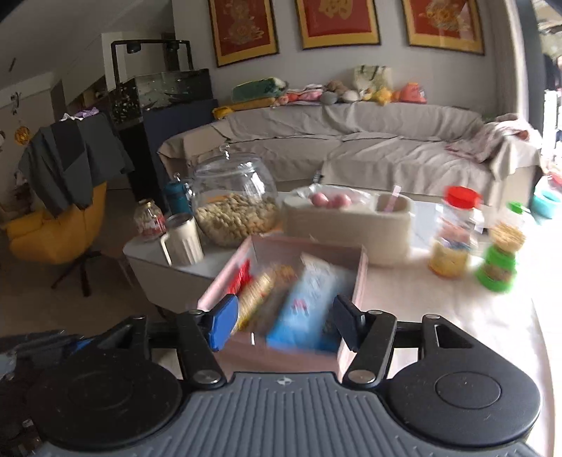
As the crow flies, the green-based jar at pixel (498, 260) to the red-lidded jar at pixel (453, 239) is 9.9 cm.
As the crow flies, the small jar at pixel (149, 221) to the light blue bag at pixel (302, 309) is 78.9 cm.
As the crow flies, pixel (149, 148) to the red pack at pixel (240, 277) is 185.6 cm.
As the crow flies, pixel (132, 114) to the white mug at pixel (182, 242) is 168.7 cm.
